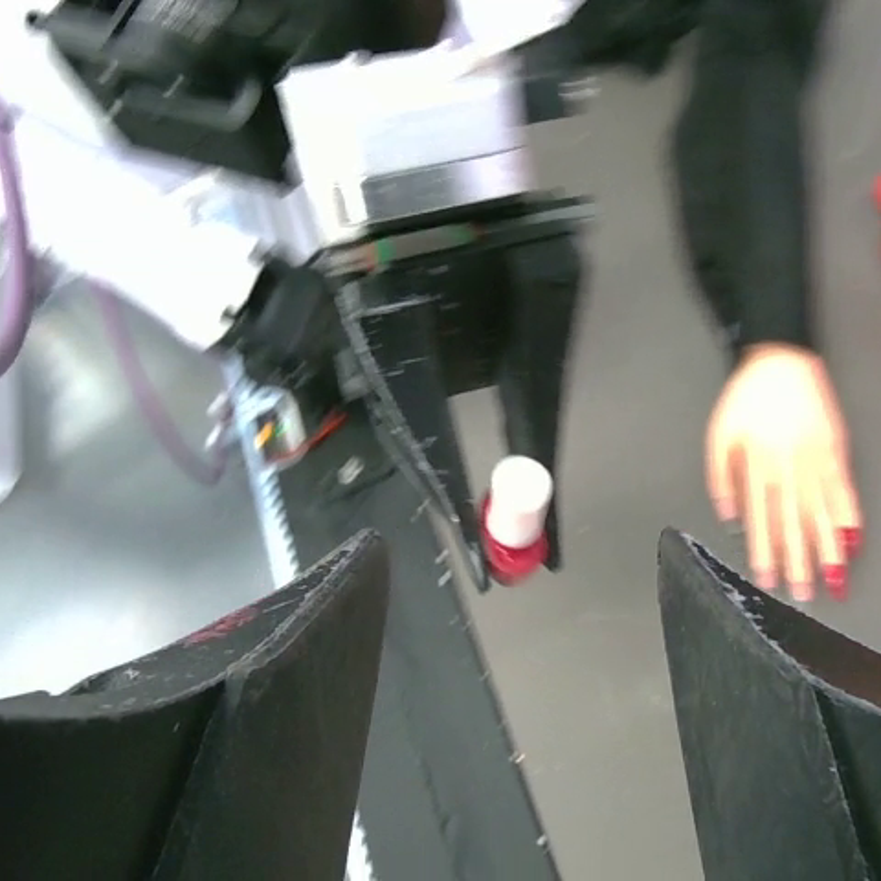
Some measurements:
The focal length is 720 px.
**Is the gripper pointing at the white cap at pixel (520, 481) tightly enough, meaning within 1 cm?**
nope

